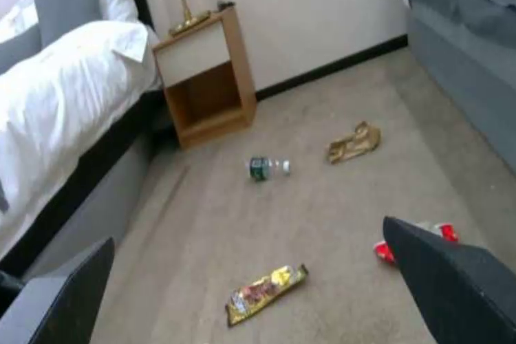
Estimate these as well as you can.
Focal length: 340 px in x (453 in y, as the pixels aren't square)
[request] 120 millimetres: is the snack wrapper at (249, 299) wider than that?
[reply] Nope
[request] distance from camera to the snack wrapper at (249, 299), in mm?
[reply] About 819 millimetres from the camera.
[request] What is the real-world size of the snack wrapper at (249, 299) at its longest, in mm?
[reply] I'd say 204 millimetres.
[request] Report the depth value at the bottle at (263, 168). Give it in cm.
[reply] The bottle at (263, 168) sits about 124.0 centimetres away.
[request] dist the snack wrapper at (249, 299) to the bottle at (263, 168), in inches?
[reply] Around 19.8 inches, point to point.
